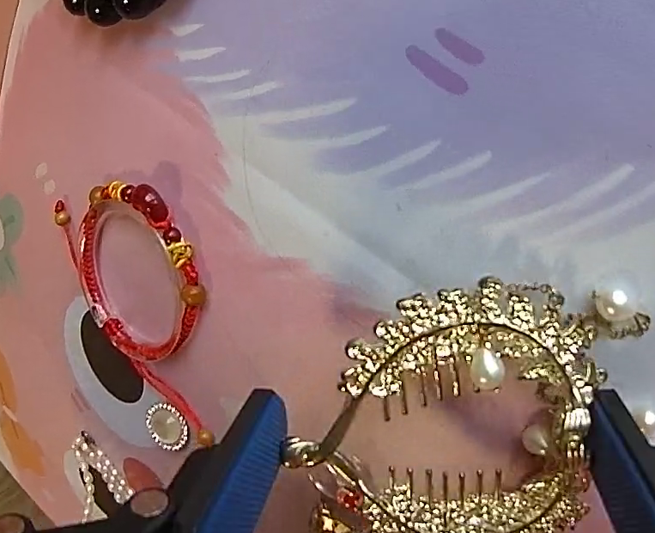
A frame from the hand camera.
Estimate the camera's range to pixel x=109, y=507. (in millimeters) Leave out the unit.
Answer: 262
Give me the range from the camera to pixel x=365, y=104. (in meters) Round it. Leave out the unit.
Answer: 0.12
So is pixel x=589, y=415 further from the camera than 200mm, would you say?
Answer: no
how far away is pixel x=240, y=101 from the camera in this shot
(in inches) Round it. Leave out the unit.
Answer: 5
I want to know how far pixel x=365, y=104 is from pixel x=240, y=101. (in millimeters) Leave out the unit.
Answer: 37
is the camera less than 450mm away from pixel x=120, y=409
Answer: yes
